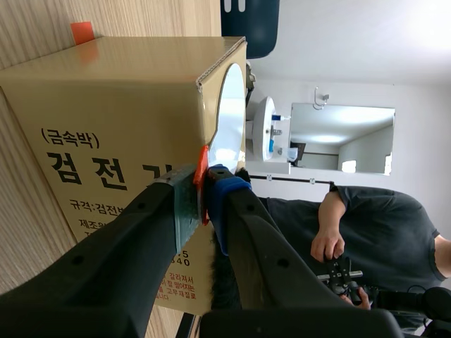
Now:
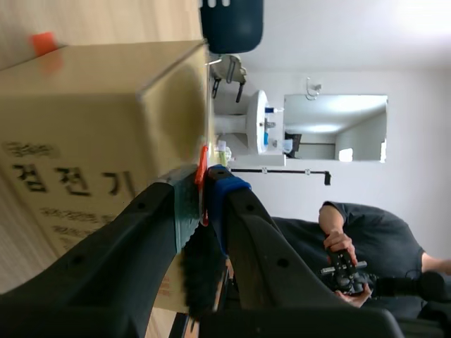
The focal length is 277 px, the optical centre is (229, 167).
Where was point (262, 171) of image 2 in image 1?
[267, 178]
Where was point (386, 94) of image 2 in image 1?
[394, 108]
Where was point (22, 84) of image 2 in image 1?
[68, 69]
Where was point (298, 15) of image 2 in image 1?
[310, 24]
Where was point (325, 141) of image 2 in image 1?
[328, 152]
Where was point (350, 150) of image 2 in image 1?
[354, 162]
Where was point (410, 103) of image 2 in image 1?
[417, 118]
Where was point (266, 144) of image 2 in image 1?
[271, 151]
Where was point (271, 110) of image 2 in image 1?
[278, 117]
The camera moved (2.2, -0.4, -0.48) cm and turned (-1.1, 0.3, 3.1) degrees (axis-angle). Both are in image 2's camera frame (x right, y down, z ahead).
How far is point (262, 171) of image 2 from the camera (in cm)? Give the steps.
Same point in image 1: (267, 178)
Lens distortion: small
Corrected for the turn = (267, 178) rotated by (1.1, -0.3, -3.1) degrees = (266, 171)
Shift in x = 266 − 262 = 4 px, too small to triangulate
Depth ≈ 216.6 cm
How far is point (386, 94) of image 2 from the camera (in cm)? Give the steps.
Same point in image 1: (394, 108)
Lens distortion: small
Corrected for the turn = (394, 108) rotated by (1.1, -0.3, -3.1) degrees = (389, 94)
Shift in x = 389 − 386 = 3 px, too small to triangulate
Depth ≈ 255.9 cm
